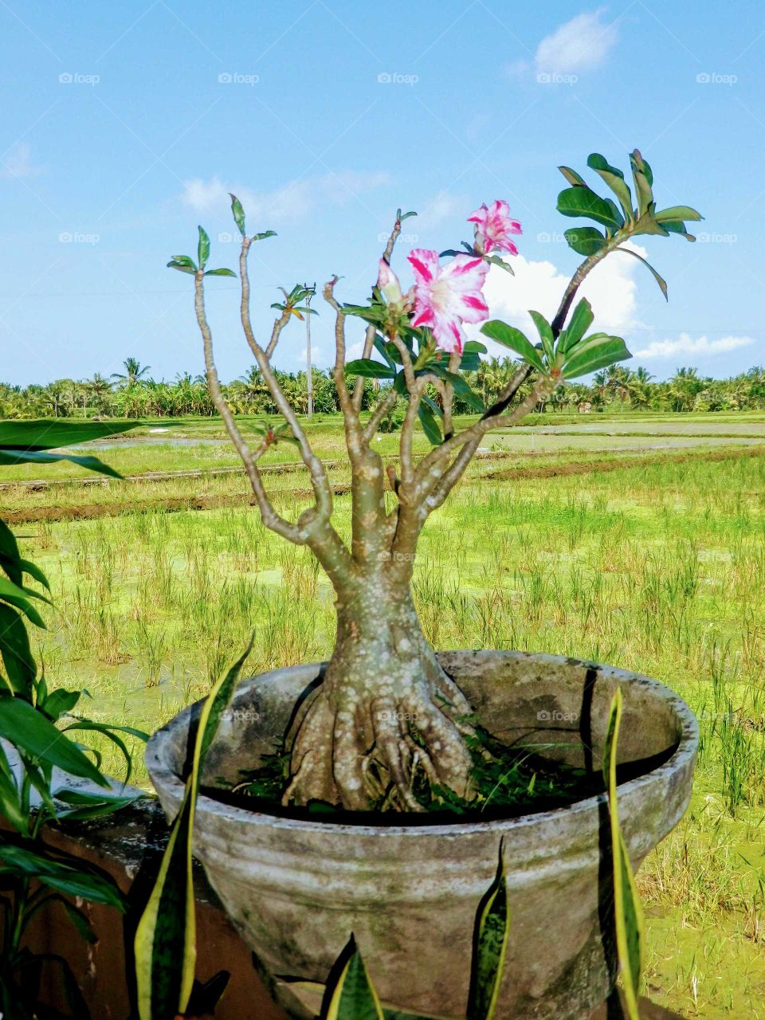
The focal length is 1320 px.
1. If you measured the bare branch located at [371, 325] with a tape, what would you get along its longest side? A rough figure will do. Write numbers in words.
seventeen centimetres
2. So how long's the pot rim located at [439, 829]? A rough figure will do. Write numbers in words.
forty centimetres
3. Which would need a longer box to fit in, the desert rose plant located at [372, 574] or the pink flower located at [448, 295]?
the desert rose plant
